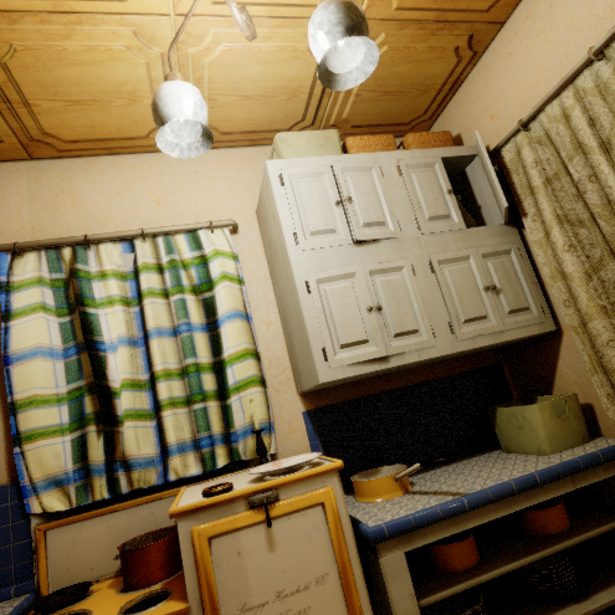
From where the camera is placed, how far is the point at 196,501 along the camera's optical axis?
54.6 inches

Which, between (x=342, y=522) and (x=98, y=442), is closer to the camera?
(x=342, y=522)

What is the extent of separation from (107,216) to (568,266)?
7.75ft

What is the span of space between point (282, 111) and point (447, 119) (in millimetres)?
1114

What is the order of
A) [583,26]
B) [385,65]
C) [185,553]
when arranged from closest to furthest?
[185,553], [583,26], [385,65]

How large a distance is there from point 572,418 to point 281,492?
143 cm

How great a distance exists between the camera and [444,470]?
2019 millimetres

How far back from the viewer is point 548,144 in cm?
189

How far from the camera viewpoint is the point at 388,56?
212 centimetres

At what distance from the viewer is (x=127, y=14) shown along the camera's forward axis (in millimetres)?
1595

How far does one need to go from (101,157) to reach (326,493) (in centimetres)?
217

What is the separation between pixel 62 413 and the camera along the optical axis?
1.84 metres

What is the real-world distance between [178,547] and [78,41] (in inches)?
83.1

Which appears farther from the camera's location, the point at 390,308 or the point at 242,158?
the point at 242,158

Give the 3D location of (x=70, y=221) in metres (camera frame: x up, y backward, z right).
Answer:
(0.46, -2.14, -1.29)

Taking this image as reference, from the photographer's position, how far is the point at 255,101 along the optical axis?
2.19m

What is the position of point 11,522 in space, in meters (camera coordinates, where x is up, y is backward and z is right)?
(-0.93, -1.68, -1.27)

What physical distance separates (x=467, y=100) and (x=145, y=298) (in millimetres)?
2207

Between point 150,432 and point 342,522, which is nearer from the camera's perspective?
point 342,522

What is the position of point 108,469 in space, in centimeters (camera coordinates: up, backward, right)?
(-73, -176, -89)

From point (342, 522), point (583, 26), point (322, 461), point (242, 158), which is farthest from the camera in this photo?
point (242, 158)

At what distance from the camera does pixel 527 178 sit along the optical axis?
1.99m

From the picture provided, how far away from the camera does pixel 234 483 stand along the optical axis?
1.59 m
